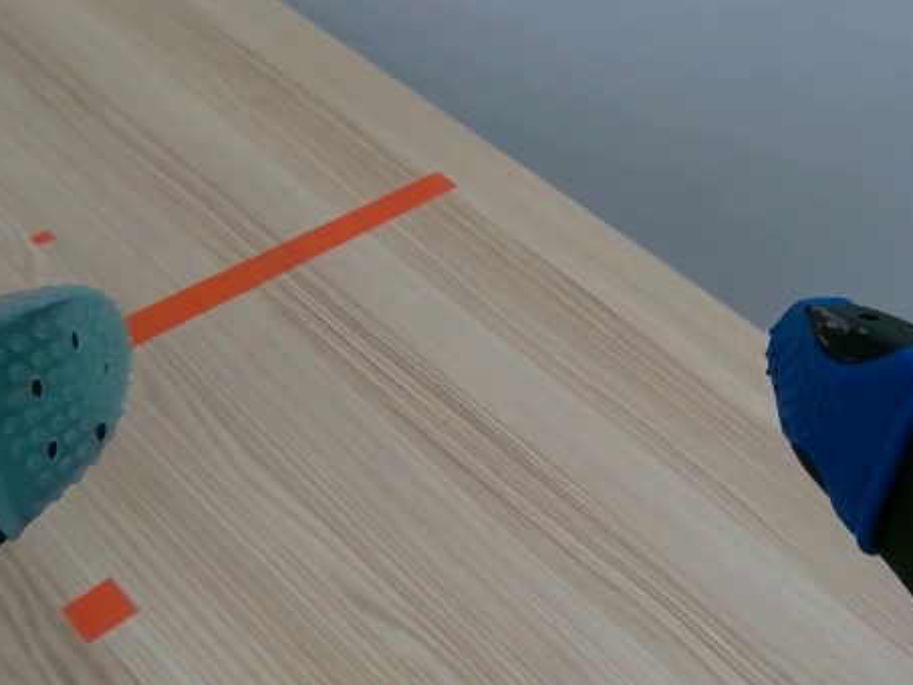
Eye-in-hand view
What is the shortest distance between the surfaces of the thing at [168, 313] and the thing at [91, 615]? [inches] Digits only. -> 5.0
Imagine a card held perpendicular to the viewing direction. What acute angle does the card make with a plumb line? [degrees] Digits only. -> 47
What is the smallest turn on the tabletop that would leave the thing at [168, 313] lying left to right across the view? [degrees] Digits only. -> 48
